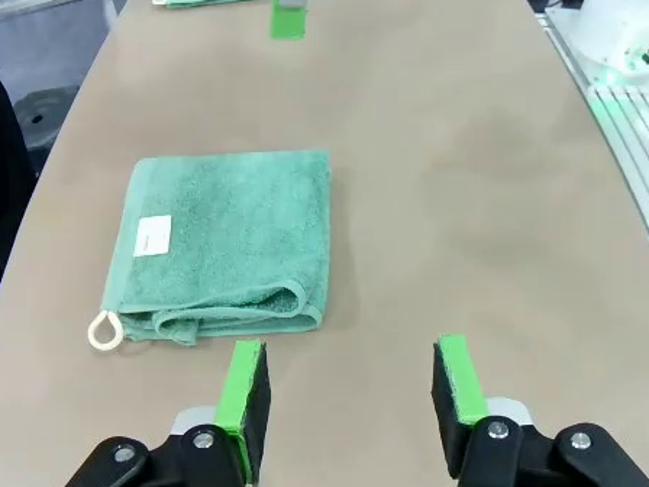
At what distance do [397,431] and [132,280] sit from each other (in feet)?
0.748

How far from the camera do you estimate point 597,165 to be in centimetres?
46.6

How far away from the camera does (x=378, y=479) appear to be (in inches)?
12.68

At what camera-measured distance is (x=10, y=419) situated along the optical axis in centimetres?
35.5

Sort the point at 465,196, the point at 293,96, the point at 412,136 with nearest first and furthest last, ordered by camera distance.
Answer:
the point at 465,196 → the point at 412,136 → the point at 293,96

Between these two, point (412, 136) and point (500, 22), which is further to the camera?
point (500, 22)

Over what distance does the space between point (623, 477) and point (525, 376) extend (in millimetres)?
288

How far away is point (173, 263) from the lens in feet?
1.309

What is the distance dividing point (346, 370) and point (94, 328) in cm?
20.6

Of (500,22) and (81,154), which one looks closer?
(81,154)

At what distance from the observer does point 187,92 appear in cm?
56.9

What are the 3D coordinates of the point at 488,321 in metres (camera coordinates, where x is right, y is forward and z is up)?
(0.124, 0.383, -0.059)

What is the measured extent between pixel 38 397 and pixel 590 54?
0.897m

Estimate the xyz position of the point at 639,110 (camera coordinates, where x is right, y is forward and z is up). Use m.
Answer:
(0.498, 0.711, 0.208)

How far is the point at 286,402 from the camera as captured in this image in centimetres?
35.9

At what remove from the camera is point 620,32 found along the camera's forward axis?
2.304 feet

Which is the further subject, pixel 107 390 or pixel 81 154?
pixel 81 154

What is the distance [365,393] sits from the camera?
1.177ft

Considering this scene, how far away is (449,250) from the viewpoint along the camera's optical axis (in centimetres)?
42.2

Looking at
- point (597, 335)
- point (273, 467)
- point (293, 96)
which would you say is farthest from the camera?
point (293, 96)

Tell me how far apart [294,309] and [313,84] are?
0.948 ft

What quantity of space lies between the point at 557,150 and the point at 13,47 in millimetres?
2928

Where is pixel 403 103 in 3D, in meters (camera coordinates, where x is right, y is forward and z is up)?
(0.082, 0.532, 0.146)
